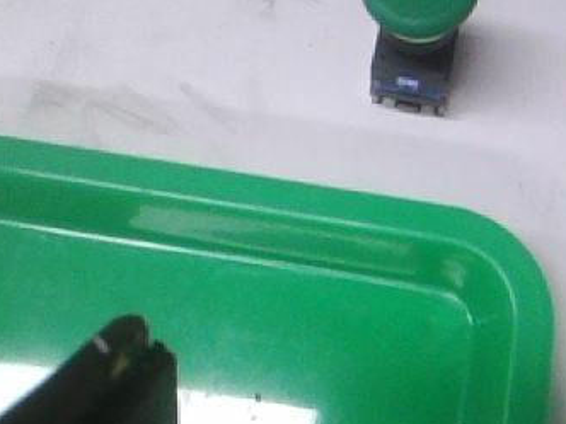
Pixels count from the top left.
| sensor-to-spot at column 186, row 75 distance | 33cm |
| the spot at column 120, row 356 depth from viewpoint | 10cm |
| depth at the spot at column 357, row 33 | 33cm |
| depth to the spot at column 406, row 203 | 28cm |
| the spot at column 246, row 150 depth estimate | 32cm |
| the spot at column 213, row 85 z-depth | 33cm |
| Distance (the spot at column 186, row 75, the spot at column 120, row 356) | 24cm |
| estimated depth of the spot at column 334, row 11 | 33cm |
